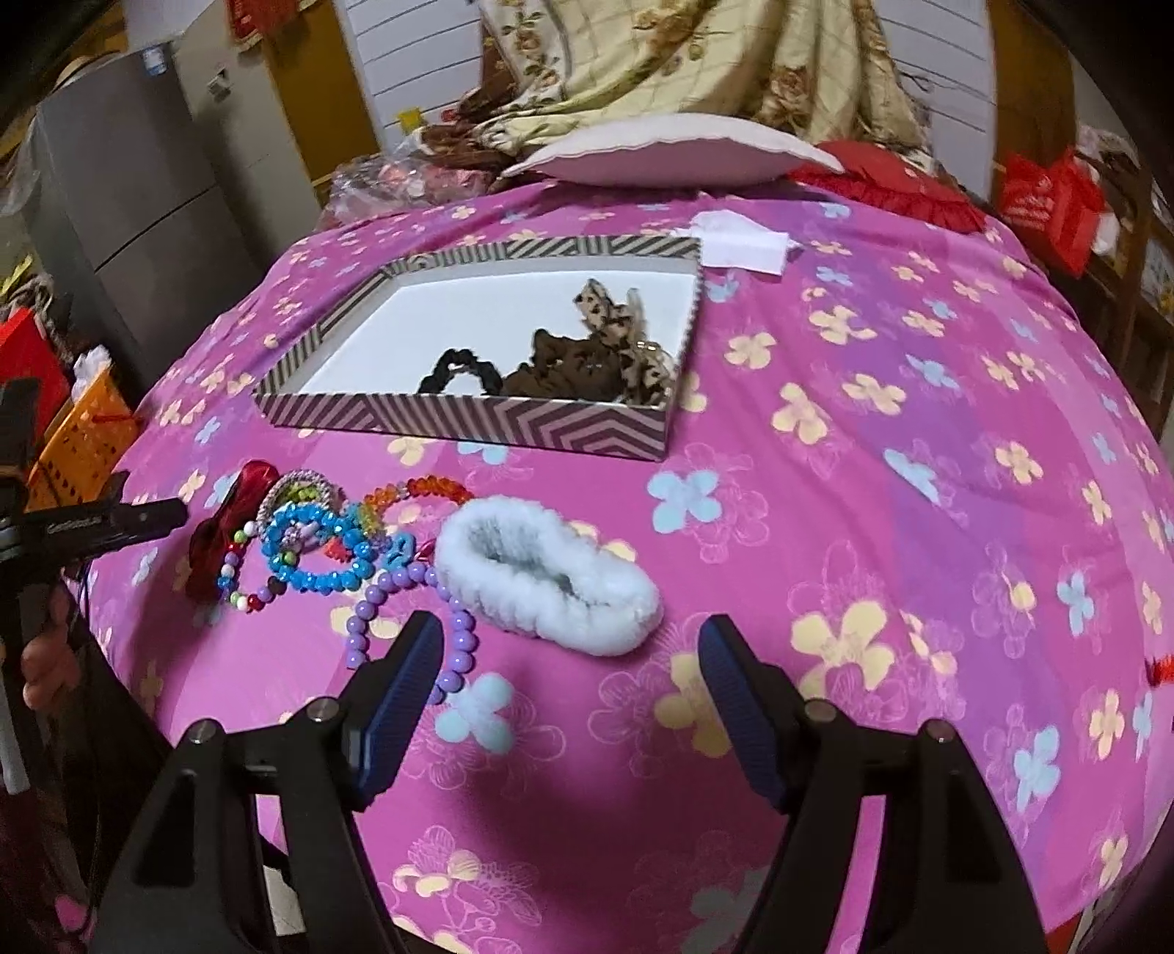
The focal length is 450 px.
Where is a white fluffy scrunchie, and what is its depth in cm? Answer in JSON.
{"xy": [547, 579], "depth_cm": 15.4}
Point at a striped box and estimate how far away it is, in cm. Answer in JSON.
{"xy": [469, 422], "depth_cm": 24.1}
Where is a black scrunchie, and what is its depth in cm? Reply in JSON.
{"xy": [456, 370], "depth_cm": 30.6}
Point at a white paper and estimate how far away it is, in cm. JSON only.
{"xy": [742, 245], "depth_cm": 33.5}
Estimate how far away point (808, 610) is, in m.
0.162
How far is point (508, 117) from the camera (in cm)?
72.3
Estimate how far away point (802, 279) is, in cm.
30.7
